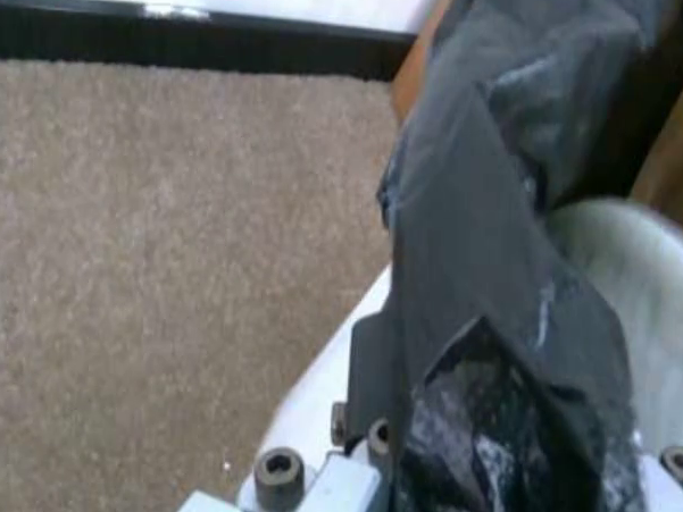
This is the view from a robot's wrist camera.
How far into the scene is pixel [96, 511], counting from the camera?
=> I'd estimate 386 millimeters.
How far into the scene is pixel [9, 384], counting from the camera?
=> I'd estimate 393 millimeters.
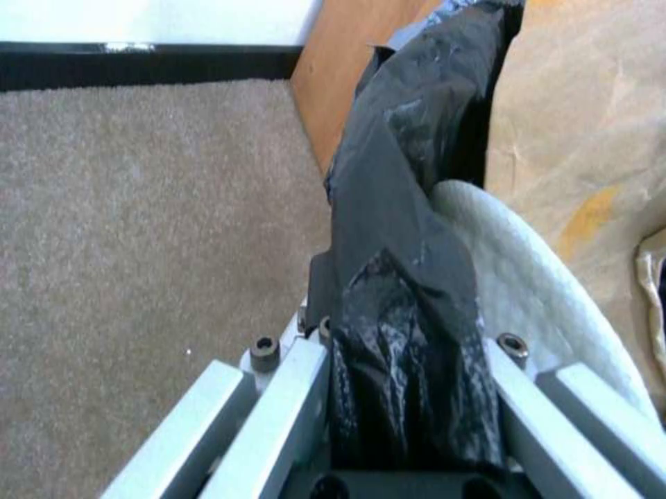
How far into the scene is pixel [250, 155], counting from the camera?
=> I'd estimate 532 millimeters.
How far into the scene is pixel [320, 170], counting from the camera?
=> I'd estimate 597 millimeters.
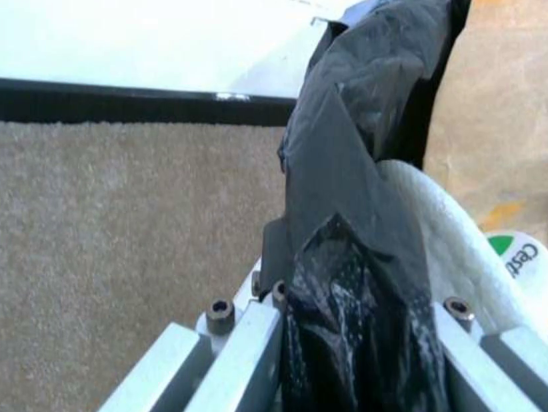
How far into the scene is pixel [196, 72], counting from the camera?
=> I'd estimate 466 millimeters.
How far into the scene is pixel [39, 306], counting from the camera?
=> I'd estimate 366 millimeters.
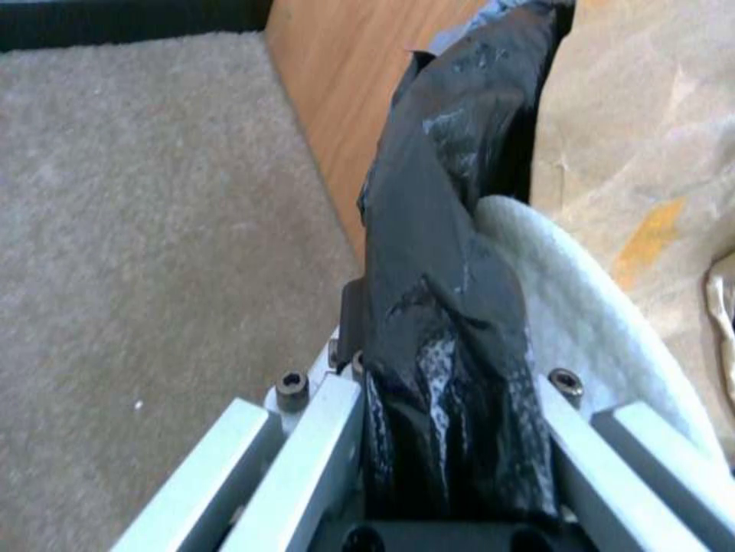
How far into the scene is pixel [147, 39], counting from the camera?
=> I'd estimate 432 millimeters.
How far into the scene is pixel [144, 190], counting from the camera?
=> I'd estimate 394 millimeters.
